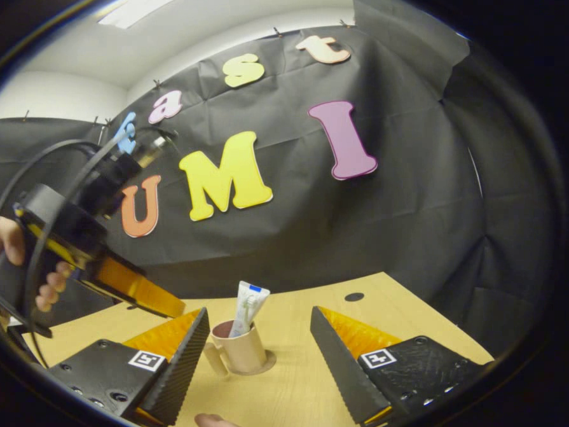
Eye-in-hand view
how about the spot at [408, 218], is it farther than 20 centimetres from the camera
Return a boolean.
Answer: true
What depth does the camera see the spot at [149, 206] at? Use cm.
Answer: 78.0 centimetres
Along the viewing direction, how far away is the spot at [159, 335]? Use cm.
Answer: 8.3 centimetres
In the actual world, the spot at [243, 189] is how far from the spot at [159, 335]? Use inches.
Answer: 24.4 inches
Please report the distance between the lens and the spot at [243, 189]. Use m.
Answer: 0.674 metres
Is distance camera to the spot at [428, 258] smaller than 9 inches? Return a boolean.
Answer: false
